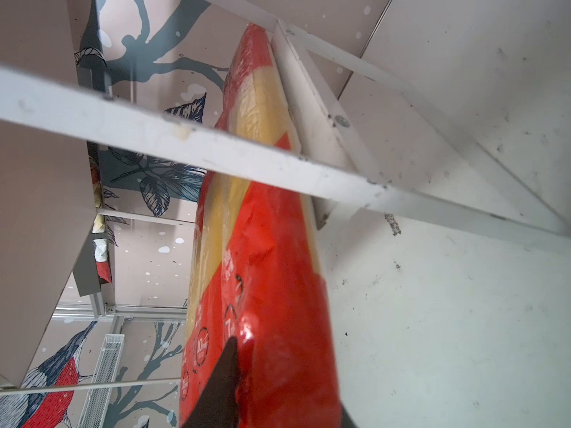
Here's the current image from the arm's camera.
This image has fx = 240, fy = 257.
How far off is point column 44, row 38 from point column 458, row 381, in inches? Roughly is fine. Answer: 15 in
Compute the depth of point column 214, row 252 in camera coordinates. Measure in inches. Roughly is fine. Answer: 7 in
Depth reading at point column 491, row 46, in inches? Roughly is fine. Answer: 8 in
